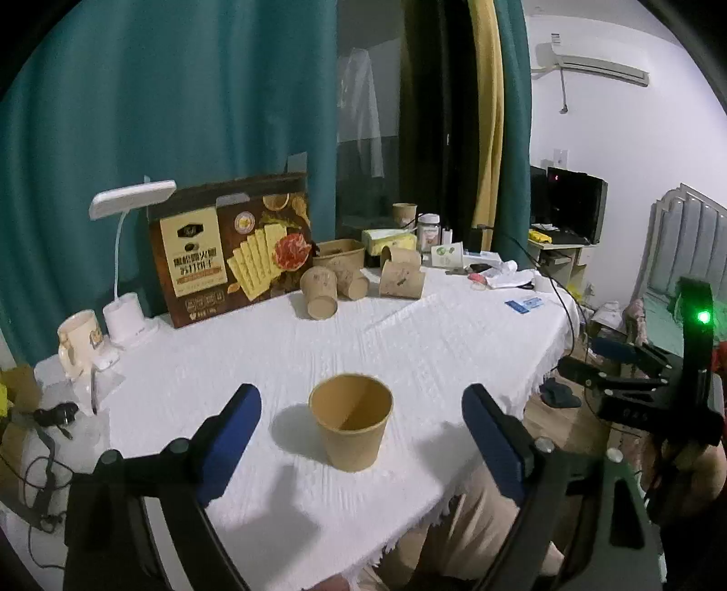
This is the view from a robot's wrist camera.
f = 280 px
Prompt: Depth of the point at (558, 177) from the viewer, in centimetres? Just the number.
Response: 143.2

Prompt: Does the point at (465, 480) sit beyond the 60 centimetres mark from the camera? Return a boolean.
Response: false

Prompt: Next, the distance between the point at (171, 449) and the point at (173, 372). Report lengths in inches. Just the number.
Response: 14.7

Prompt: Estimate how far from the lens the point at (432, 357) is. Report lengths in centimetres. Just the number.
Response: 40.3

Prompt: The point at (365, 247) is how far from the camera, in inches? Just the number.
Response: 28.4

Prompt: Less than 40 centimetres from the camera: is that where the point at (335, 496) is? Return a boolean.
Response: true

